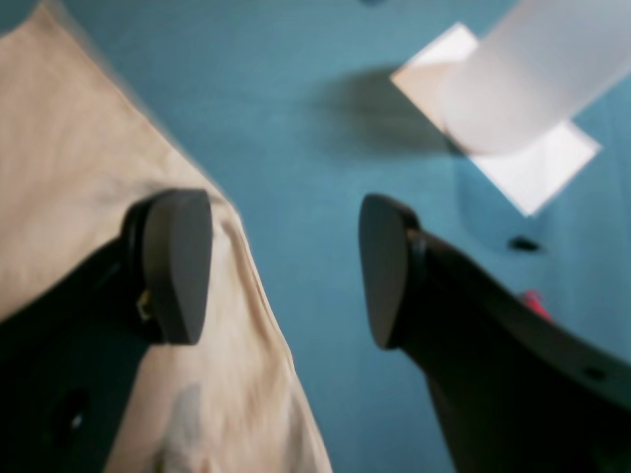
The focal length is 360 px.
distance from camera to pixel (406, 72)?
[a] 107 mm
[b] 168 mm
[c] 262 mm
[c]

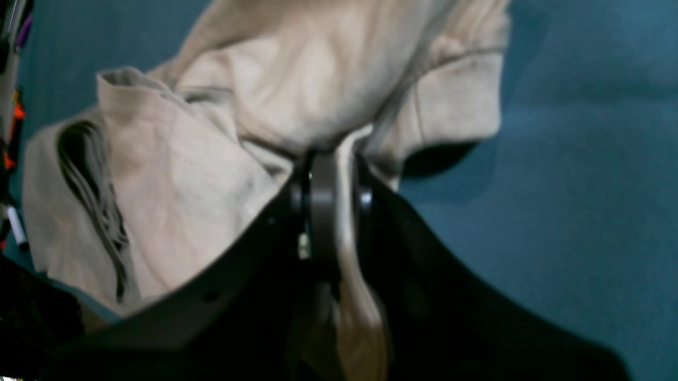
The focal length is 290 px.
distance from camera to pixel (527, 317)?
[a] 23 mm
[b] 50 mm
[b]

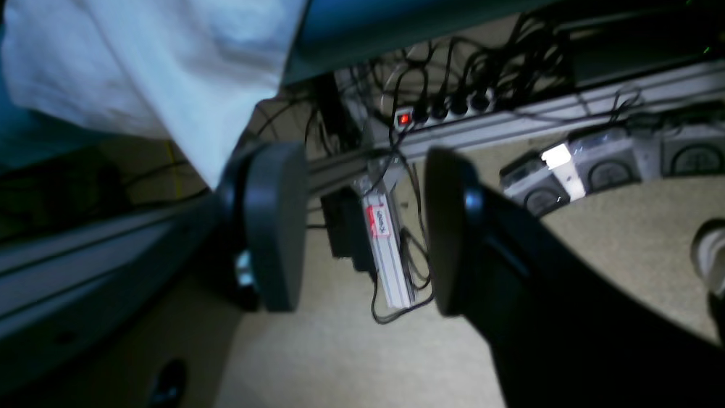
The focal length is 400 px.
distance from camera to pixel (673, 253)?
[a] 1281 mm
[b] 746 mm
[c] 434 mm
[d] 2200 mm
[b]

